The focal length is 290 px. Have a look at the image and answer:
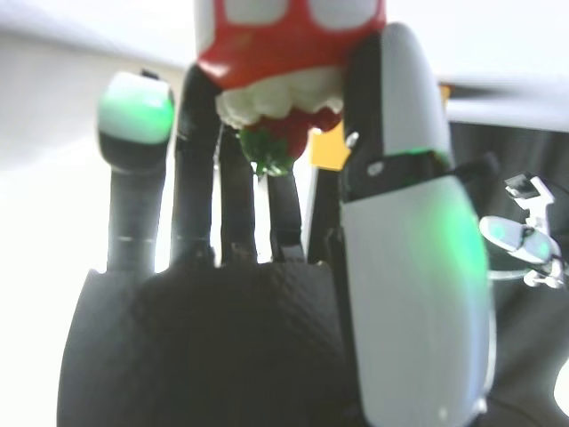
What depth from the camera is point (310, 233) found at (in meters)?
1.158

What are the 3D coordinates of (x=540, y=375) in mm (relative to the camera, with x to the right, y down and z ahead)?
(784, 450, 814)

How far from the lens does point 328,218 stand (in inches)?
44.23

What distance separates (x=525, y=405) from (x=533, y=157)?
2.561ft

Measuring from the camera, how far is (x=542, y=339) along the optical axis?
794 mm

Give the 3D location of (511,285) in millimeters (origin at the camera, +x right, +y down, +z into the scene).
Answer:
(674, 166, 815)

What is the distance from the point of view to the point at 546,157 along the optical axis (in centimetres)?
67.5

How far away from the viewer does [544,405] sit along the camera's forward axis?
0.823 metres

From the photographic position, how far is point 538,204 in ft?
1.281

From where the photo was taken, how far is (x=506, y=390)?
0.879m

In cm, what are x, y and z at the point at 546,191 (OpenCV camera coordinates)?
(36.6, -5.3, 37.9)

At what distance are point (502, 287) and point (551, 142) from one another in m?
0.427

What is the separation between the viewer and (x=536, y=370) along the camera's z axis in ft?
2.686

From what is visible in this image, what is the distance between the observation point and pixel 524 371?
83.7 centimetres
